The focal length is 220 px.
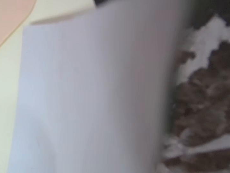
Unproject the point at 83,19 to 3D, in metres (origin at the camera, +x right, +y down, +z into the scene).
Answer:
(-0.013, -0.025, 0.088)

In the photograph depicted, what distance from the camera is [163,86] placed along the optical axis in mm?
87

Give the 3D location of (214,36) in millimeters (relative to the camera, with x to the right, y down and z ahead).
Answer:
(30, -15, 87)

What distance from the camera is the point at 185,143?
8.6 centimetres

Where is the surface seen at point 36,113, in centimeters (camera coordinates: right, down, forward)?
(-3.3, 1.1, 8.7)

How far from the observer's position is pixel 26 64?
89 millimetres

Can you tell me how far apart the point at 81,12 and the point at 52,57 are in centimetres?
2.0

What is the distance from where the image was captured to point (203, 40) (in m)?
0.087

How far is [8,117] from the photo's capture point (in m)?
0.089

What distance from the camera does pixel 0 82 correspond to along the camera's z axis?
9.0cm

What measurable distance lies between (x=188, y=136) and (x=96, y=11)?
0.054 meters

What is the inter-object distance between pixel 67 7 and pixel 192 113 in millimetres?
59

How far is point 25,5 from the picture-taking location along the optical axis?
91 millimetres

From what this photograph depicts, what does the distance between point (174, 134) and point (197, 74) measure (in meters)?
0.020

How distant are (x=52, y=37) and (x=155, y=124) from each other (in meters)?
0.051

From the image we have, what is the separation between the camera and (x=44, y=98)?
0.086 m

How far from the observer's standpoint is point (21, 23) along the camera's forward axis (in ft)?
0.296

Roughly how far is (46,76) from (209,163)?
6.5cm
